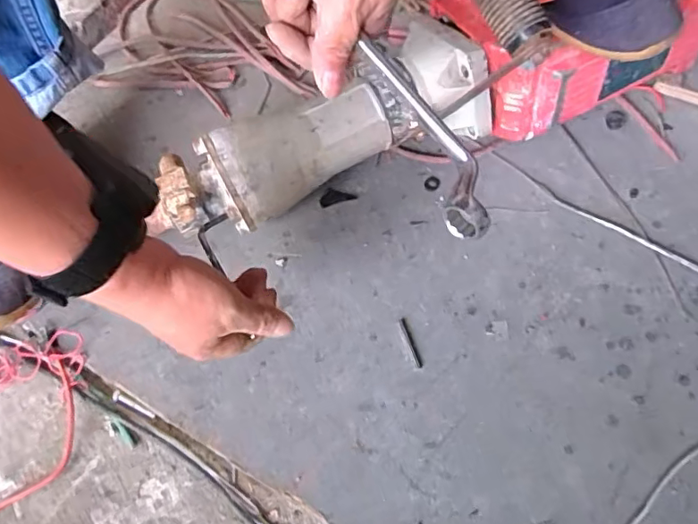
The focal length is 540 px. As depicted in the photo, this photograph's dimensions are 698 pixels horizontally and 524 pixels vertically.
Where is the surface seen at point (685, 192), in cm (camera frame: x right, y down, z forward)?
(32.4, -6.7, 52.1)

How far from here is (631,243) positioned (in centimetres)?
50.2

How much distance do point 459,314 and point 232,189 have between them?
227 mm

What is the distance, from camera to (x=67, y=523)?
1.467 feet

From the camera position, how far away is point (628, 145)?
551mm

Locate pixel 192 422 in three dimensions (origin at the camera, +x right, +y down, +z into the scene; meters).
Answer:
(-0.131, 0.135, 0.455)

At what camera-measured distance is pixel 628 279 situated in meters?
0.484

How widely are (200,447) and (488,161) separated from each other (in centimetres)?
39.3

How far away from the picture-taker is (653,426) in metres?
0.421

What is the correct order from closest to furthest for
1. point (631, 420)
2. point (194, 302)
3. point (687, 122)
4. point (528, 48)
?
point (194, 302)
point (528, 48)
point (631, 420)
point (687, 122)

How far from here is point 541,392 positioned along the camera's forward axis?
0.442 meters

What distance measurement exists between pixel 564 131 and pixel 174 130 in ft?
1.407

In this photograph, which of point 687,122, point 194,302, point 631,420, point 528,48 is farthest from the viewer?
point 687,122

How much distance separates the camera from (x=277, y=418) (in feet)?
1.478

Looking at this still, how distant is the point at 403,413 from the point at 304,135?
0.828 feet

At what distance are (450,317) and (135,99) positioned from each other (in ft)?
1.475

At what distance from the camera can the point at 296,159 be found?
1.573 ft

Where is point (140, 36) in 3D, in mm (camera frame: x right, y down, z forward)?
(-269, -292, 700)

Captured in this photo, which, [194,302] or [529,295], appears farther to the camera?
[529,295]

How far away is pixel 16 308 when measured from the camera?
1.424 feet

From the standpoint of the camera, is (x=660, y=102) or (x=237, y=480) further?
(x=660, y=102)

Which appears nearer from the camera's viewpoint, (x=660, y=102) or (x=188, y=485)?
(x=188, y=485)

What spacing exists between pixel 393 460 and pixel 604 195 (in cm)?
32.3
